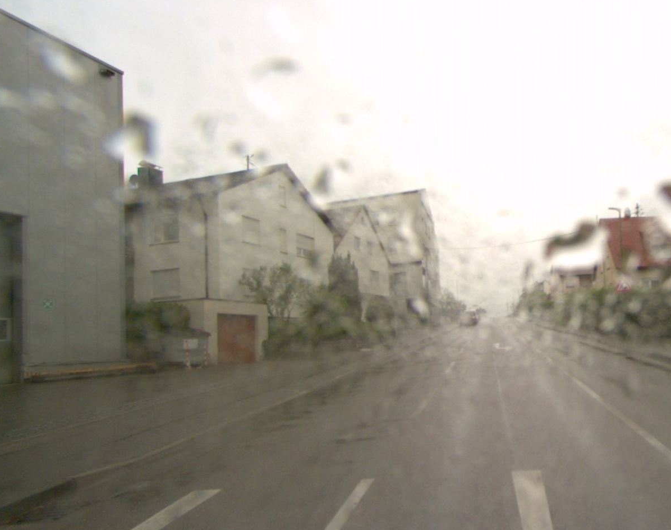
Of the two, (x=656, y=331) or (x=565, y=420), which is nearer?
(x=565, y=420)

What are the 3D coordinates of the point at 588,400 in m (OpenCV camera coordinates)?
(4.39, 2.36, 7.98)

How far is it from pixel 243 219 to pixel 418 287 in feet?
104

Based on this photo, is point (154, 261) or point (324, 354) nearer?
point (324, 354)

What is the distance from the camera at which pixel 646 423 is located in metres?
6.10

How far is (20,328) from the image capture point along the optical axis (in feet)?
60.4

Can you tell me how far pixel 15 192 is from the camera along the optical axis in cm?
1886

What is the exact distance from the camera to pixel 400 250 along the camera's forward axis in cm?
6064

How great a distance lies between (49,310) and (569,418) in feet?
55.4

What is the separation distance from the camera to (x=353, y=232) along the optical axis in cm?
4756

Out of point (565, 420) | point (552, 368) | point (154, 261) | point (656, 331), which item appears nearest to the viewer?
point (565, 420)

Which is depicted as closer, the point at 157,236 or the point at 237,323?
the point at 237,323

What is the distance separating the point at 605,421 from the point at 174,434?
21.5ft

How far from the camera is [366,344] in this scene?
997 inches

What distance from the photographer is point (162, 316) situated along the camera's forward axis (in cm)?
2201

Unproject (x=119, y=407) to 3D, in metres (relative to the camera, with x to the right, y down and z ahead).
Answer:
(-4.02, 2.89, 11.71)

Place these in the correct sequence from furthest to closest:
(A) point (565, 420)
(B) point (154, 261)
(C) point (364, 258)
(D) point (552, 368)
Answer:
(C) point (364, 258)
(B) point (154, 261)
(D) point (552, 368)
(A) point (565, 420)

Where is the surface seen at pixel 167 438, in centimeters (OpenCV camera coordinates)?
(-232, 261, 847)

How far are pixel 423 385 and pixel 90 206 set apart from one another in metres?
13.8

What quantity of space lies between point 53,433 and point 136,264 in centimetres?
2179

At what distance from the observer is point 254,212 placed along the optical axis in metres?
29.9

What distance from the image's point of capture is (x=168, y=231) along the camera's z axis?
3006cm

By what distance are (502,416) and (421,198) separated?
2119 inches
